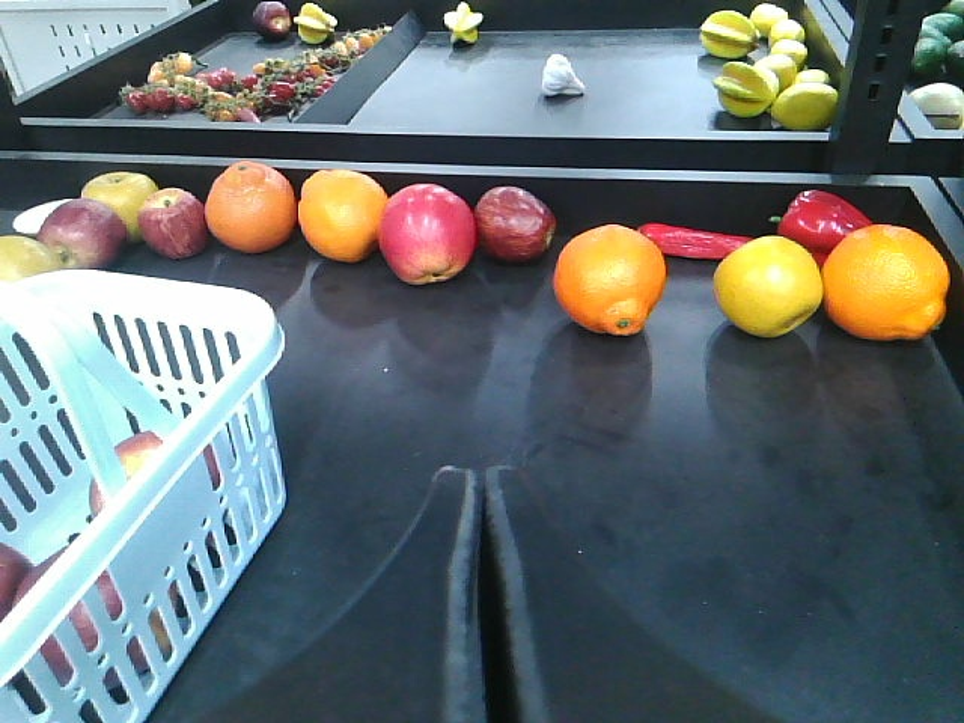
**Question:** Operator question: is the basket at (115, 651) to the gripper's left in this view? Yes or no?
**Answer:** Yes

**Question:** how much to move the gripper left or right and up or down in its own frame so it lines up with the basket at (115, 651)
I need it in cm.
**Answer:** Left 16.8 cm / down 18.8 cm

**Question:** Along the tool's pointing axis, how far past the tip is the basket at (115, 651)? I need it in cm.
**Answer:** 17.1 cm

